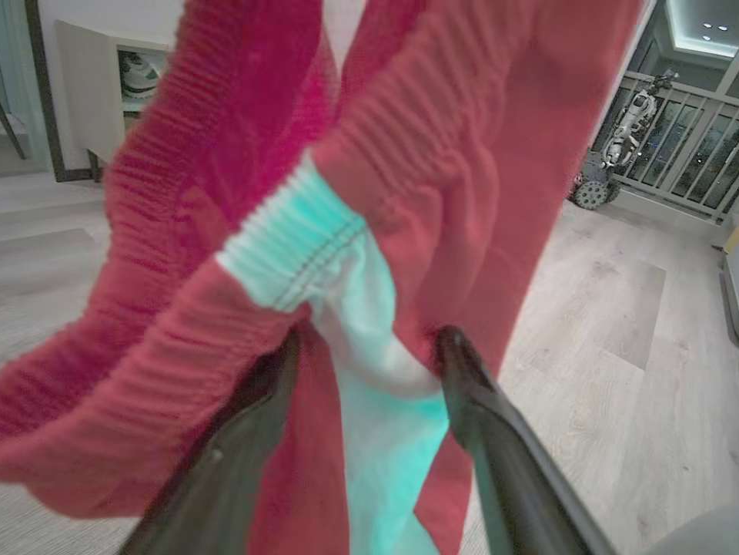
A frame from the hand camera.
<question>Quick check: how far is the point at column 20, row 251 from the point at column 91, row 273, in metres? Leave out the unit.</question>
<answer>0.23</answer>
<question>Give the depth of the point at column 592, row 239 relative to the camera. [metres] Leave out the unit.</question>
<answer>2.21</answer>
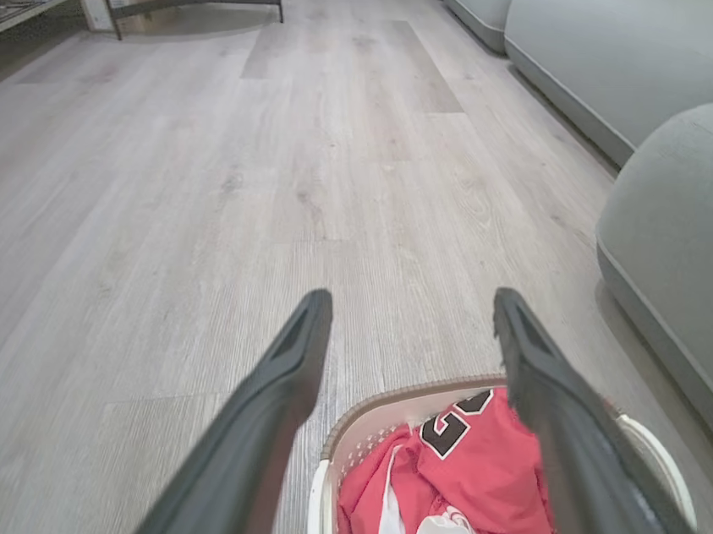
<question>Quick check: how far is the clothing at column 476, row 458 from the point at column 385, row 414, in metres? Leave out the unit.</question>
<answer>0.10</answer>
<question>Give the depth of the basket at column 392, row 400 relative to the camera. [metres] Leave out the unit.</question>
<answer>0.41</answer>
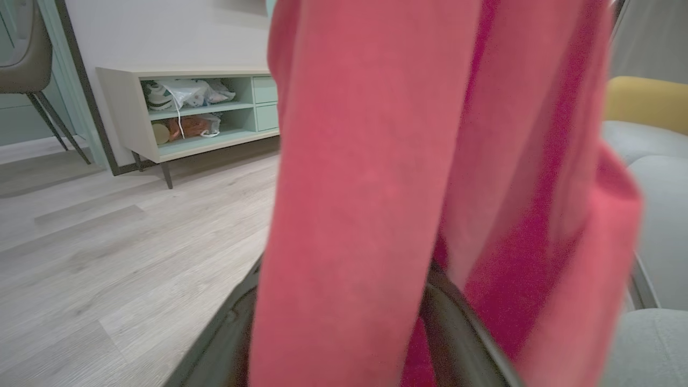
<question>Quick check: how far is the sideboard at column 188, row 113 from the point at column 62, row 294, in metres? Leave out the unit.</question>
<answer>0.87</answer>
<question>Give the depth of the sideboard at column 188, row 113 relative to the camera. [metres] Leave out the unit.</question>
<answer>1.28</answer>
